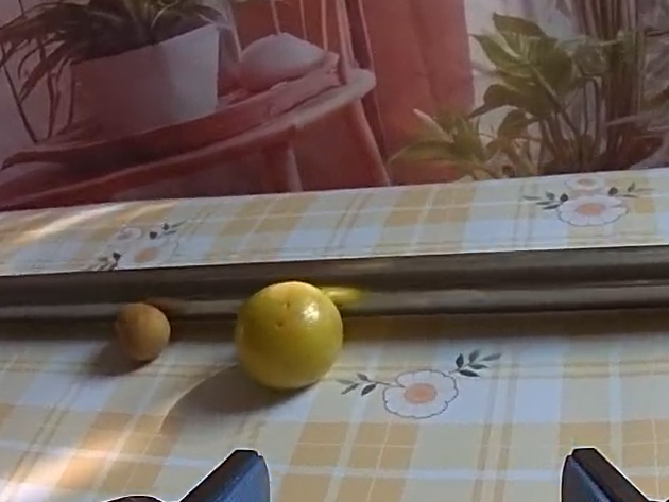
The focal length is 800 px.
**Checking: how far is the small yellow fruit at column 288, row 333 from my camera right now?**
13.0 inches

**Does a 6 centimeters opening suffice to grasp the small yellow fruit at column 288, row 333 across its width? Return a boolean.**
True

